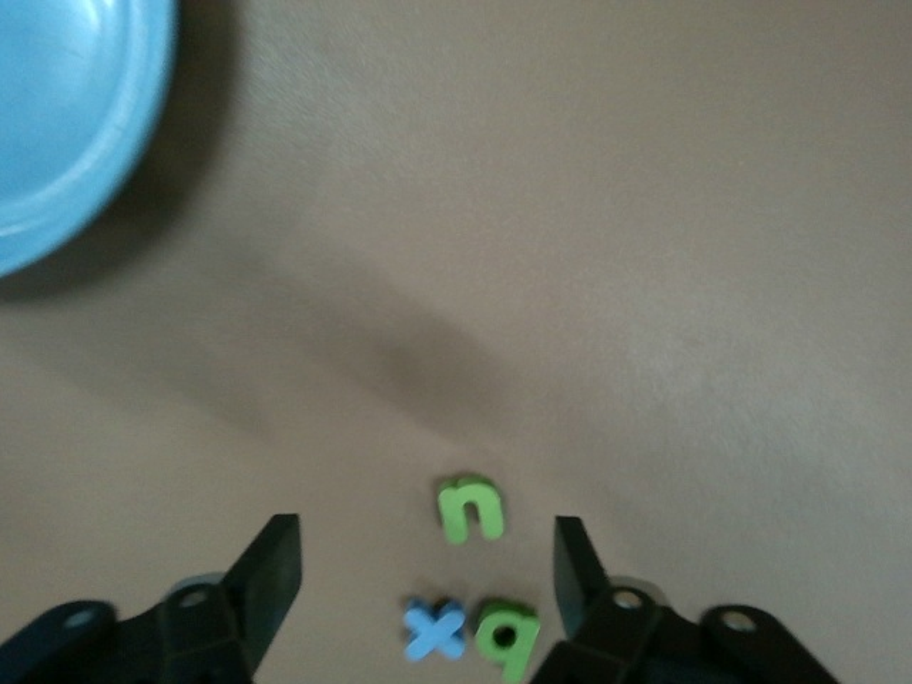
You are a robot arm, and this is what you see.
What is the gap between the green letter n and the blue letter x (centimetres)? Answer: 2.9cm
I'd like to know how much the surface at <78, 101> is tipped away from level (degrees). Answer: 8 degrees
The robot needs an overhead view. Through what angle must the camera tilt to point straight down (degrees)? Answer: 11 degrees
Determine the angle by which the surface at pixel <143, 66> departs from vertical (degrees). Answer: 50 degrees
